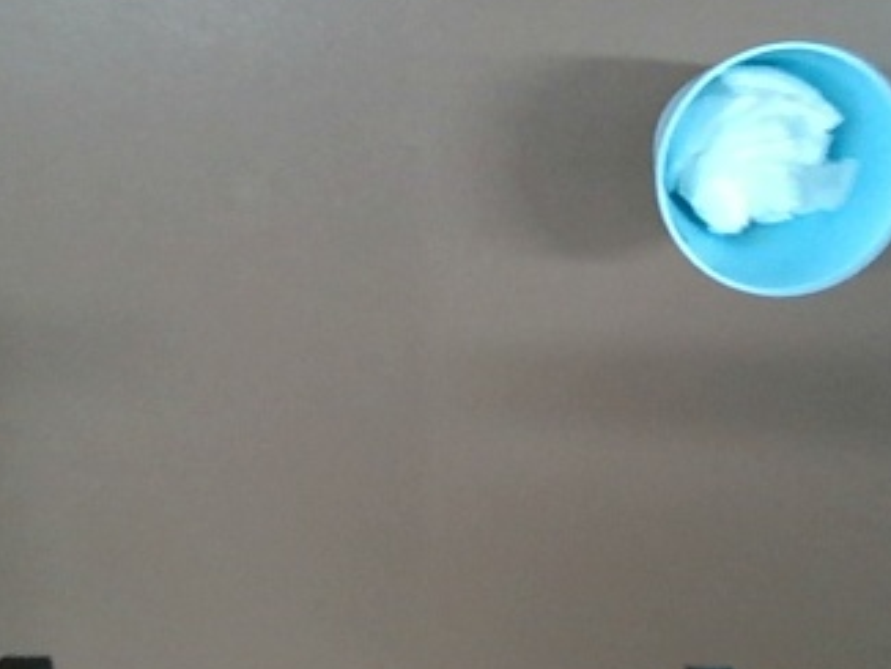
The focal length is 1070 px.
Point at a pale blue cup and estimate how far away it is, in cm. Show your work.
Location: (796, 256)
Opposite edges: (785, 42), (785, 294)
Size in the image = 294 - 42 = 252 px
True size: about 8.1 cm
Depth = focal length * true size / size in the image = 1070 * 8.1 / 252 = 34.4 cm
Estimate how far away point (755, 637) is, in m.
0.454
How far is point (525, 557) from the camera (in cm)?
45.2
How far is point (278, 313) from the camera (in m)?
0.430
